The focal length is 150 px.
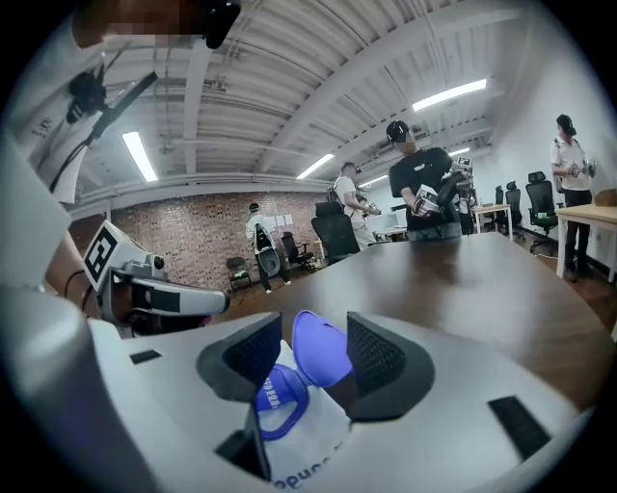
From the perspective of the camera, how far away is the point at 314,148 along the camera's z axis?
326.8cm

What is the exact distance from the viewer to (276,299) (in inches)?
17.49

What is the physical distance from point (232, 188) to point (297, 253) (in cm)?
234.8

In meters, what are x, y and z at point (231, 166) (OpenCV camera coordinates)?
(-1.914, -1.905, 3.127)

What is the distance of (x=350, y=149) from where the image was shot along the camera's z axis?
3165 millimetres

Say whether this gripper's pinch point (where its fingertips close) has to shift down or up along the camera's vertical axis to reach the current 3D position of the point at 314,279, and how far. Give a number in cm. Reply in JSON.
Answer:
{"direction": "down", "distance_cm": 9.4}

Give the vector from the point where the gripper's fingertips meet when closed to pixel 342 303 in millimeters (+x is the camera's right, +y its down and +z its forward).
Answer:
(91, 100, 235)

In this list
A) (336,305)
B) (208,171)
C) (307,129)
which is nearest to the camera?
(336,305)

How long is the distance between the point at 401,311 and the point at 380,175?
218.11 inches

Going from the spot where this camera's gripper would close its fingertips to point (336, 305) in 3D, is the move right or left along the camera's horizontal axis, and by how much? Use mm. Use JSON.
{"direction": "right", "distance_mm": 75}

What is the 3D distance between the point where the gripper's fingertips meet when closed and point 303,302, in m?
0.309

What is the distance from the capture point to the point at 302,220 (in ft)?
15.157

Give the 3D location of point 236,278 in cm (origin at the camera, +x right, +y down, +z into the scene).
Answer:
(-154.4, 77.3, 287.5)

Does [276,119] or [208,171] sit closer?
[276,119]

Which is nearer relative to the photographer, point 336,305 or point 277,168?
point 336,305

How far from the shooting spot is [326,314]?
1.021 feet

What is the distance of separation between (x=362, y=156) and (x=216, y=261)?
16.035 feet

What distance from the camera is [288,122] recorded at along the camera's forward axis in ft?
6.869

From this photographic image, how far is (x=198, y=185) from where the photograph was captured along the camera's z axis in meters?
2.766

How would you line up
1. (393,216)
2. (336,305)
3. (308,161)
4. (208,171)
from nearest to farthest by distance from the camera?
(336,305) < (393,216) < (208,171) < (308,161)

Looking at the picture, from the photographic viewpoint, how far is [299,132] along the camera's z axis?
2.115 metres

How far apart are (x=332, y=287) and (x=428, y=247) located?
529mm

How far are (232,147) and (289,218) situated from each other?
7.959 feet

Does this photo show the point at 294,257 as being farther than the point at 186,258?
Yes

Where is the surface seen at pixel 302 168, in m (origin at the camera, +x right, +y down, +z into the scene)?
(-0.208, -2.271, 4.195)

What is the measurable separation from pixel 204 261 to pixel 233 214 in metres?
1.314

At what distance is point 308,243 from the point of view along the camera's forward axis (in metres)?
4.272
